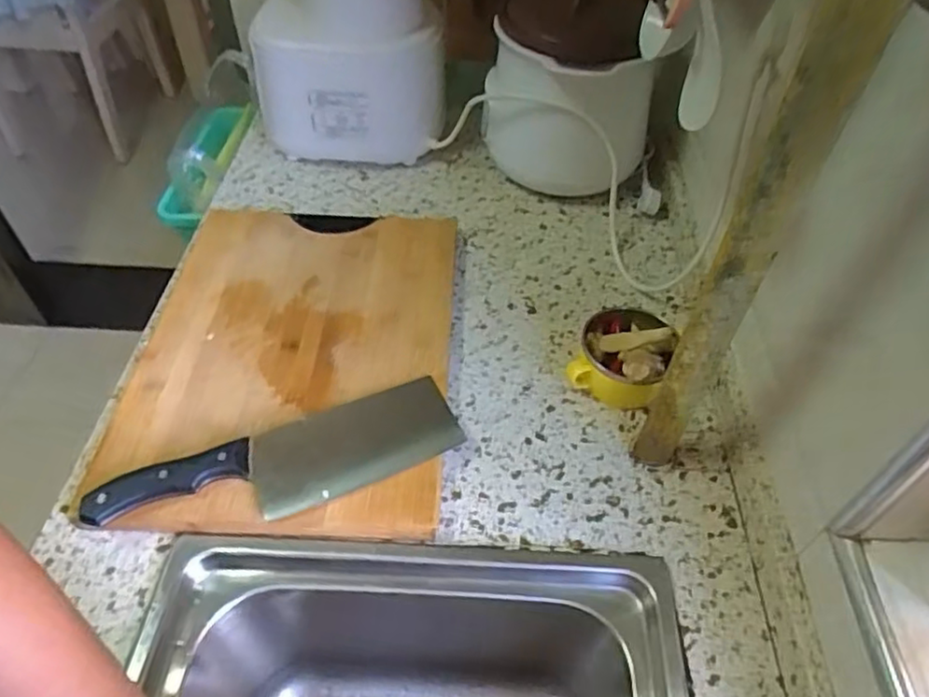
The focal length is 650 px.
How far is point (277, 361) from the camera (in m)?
0.62
